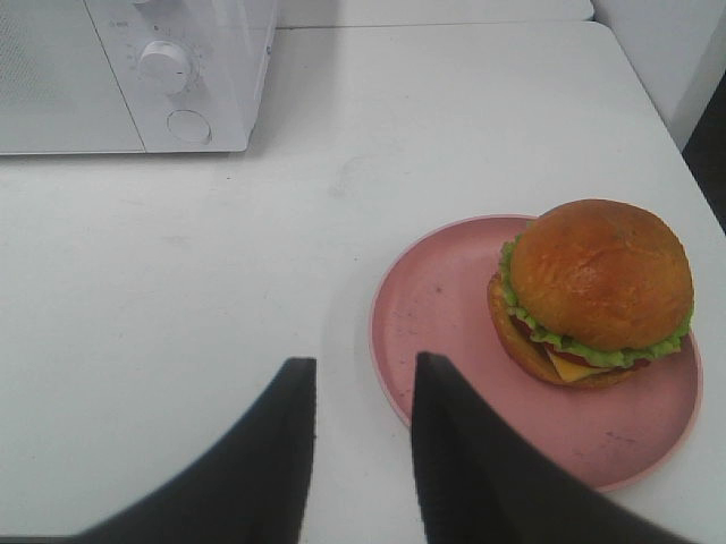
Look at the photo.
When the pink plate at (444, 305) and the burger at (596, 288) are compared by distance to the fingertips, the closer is the burger.
